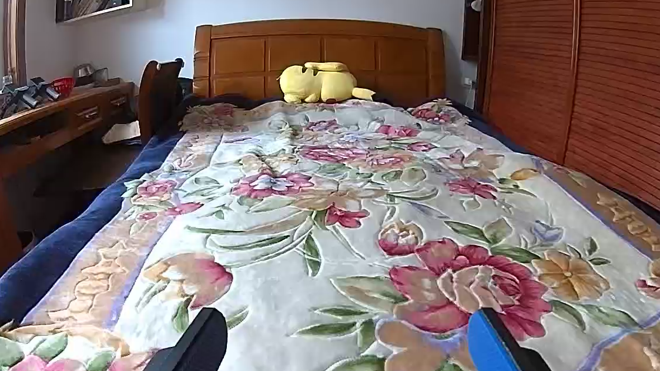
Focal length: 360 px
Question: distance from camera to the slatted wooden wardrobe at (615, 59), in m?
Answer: It's roughly 0.845 metres from the lens.

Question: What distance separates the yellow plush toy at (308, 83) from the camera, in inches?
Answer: 66.0 inches or so.

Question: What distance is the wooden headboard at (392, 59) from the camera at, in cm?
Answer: Looks like 193.1 centimetres.

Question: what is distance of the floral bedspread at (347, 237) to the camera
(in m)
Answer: I'd say 0.672 metres.

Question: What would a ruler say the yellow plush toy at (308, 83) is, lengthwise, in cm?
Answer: Around 38.1 centimetres, longest side.

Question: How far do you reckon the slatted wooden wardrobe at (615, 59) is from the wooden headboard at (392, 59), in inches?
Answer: I get 51.3 inches.

